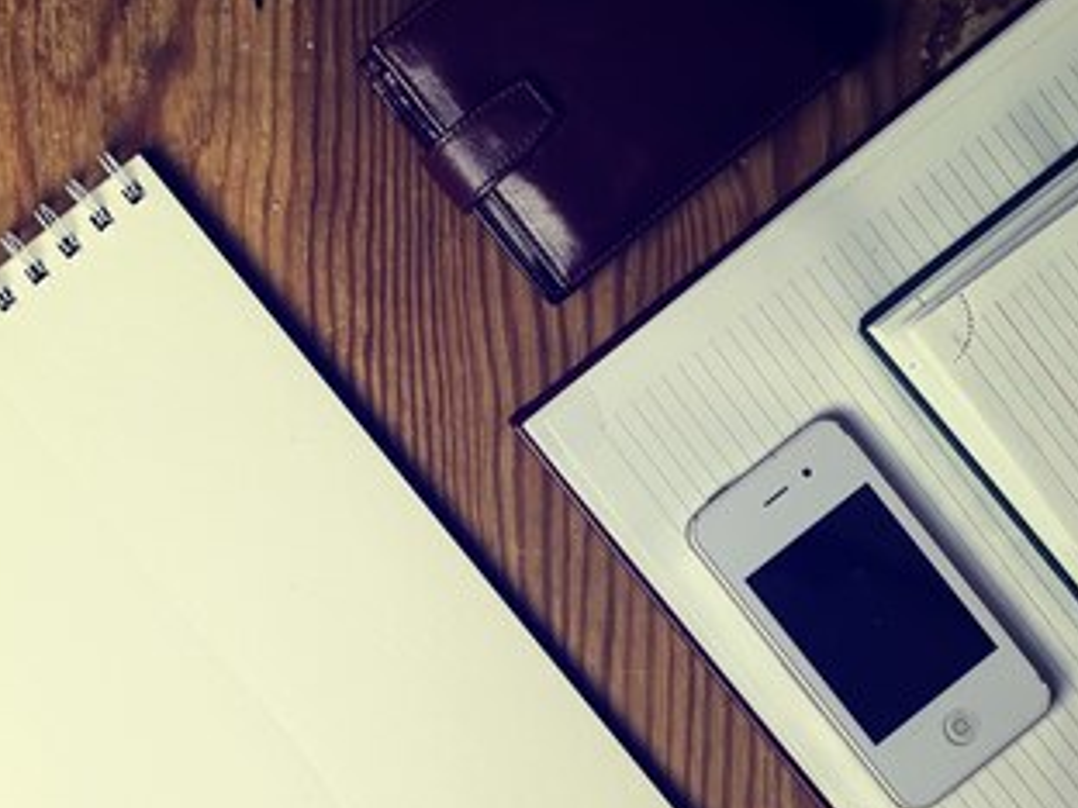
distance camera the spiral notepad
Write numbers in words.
Sixty-six centimetres.
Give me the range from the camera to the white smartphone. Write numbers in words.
Sixty-six centimetres.
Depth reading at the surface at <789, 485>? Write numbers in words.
Sixty-six centimetres.
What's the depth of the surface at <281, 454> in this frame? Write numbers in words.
Sixty-six centimetres.
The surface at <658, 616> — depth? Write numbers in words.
Sixty-seven centimetres.
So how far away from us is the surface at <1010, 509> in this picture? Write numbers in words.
Sixty-five centimetres.
